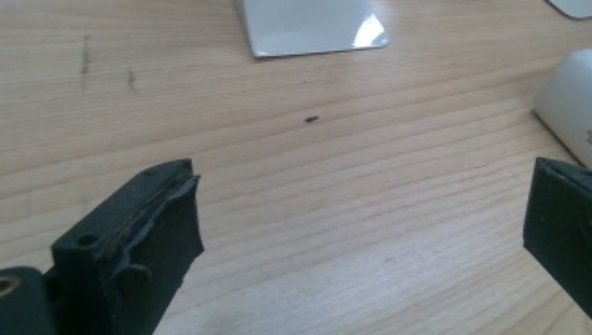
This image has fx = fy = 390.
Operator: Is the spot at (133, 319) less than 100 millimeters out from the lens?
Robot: yes
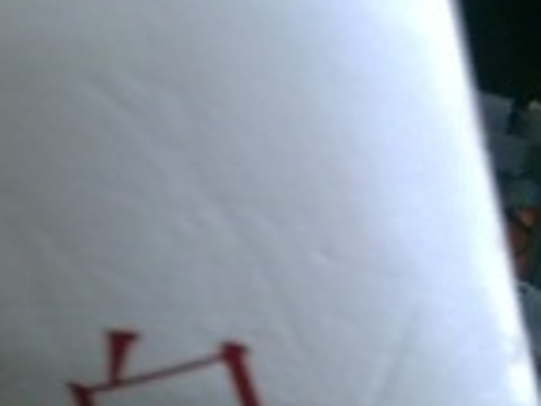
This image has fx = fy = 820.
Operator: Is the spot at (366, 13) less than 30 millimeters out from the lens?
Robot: no
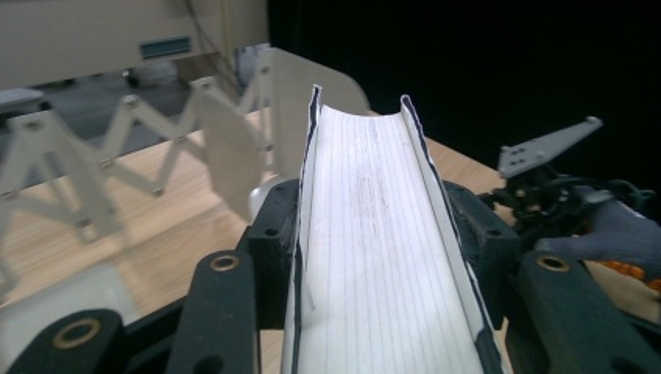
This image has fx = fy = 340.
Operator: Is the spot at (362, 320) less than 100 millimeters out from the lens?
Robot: yes
